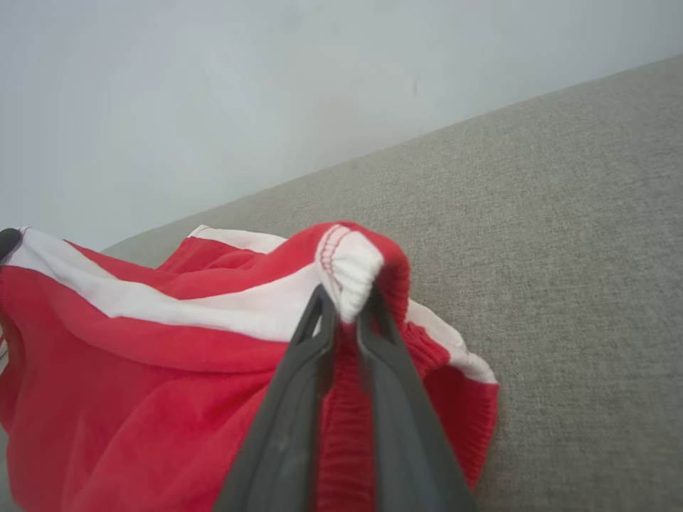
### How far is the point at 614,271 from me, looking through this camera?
~12.4cm.

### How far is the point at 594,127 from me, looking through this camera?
~19.4cm.

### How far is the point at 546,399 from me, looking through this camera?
~10.6cm.

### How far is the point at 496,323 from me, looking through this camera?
~13.3cm.

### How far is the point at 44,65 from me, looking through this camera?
~55.8cm.

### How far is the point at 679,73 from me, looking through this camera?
~19.9cm.

